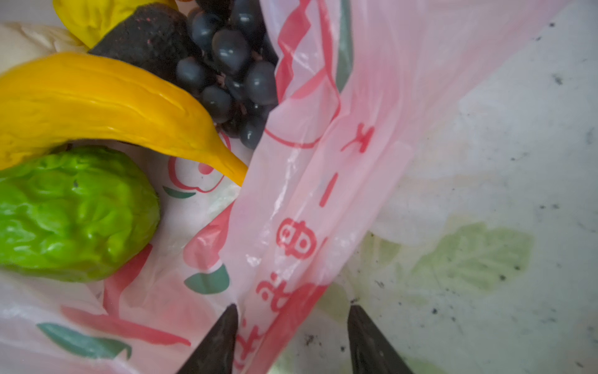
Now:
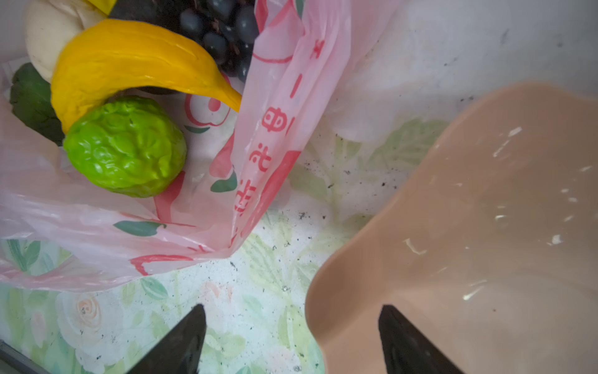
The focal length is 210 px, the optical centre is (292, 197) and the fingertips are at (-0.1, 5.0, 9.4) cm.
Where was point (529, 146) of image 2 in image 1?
out of view
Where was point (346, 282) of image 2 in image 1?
out of view
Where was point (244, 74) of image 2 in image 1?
[249, 139]
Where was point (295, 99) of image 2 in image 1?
[328, 209]
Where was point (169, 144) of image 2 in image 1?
[129, 217]
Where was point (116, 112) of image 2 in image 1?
[58, 168]
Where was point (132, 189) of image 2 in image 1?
[59, 276]
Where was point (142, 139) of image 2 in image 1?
[86, 211]
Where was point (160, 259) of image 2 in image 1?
out of view
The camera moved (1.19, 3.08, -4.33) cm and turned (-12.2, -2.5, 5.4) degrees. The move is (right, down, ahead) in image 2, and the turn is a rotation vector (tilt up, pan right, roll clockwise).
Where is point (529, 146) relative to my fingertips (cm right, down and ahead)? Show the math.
Match in image 1: out of view, so can't triangulate
Depth by eye ≈ 8.6 cm
Right of the camera = (x − centre x) × depth / focal length = (529 − 292) × 8.6 / 210 = 9.7 cm
Down from the camera = (y − centre y) × depth / focal length = (146 − 197) × 8.6 / 210 = -2.1 cm
From the fingertips = (right, down, depth) − fingertips = (9.7, -2.1, 8.6) − (-0.1, 5.0, 9.4) = (9.8, -7.1, -0.8) cm
Is that point where the fingertips would close? no
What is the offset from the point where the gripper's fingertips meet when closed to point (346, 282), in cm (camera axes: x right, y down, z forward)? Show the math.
Match in image 1: out of view, so can't triangulate
Depth by eye ≈ 10.2 cm
Right of the camera ≈ 2.6 cm
Down from the camera ≈ 3.8 cm
From the fingertips = (right, down, depth) − fingertips = (2.6, 3.8, 10.2) − (-0.1, 5.0, 9.4) = (2.7, -1.2, 0.8) cm
Is that point where the fingertips would close? maybe
